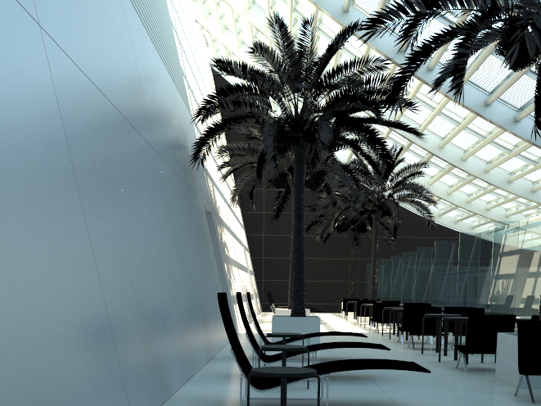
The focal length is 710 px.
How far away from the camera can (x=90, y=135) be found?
272 inches

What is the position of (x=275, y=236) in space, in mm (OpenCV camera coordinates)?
(265, 1854, 39956)

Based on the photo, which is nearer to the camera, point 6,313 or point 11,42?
point 6,313

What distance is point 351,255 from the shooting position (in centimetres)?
3658

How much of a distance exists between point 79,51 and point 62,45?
67 cm

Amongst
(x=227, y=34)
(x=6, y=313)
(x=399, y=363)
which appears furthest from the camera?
(x=227, y=34)

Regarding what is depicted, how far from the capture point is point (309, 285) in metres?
39.6

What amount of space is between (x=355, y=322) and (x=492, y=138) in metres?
8.25

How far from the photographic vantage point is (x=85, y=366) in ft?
15.9

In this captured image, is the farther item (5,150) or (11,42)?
(11,42)

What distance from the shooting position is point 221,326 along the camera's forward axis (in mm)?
14920

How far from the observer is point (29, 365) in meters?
3.86

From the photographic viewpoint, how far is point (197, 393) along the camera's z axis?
7888 mm

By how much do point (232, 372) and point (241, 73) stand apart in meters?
6.62

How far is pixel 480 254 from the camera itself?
17.4m

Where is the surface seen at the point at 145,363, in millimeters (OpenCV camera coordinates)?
(-1212, 1517, 6742)

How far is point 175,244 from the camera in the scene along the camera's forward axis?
10867 mm

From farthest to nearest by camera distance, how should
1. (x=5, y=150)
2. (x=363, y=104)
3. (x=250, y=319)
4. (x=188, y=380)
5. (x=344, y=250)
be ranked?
1. (x=344, y=250)
2. (x=250, y=319)
3. (x=363, y=104)
4. (x=188, y=380)
5. (x=5, y=150)

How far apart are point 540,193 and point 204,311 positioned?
61.3 ft

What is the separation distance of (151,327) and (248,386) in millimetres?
1942

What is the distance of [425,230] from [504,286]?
25664 mm

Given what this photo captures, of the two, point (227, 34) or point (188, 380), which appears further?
point (227, 34)

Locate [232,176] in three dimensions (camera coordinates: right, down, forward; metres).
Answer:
(-1.96, -1.28, 37.90)
